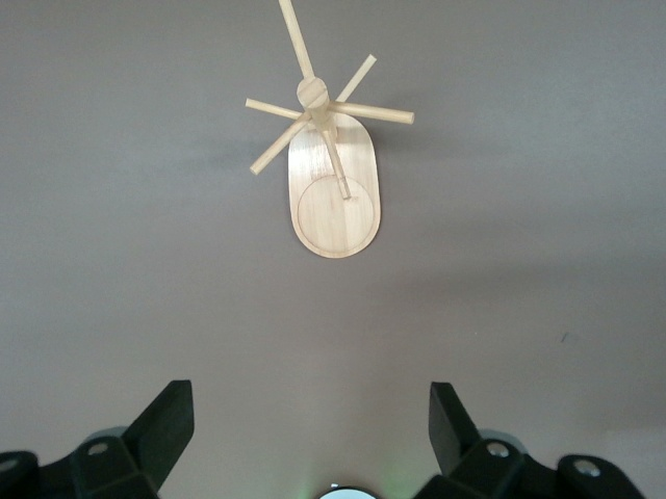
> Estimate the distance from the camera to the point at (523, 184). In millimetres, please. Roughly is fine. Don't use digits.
six hundred fifteen millimetres
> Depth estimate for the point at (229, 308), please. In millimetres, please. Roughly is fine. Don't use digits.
six hundred sixty-two millimetres
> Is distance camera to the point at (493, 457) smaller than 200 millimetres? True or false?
true
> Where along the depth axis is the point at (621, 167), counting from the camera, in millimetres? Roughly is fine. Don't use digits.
six hundred six millimetres
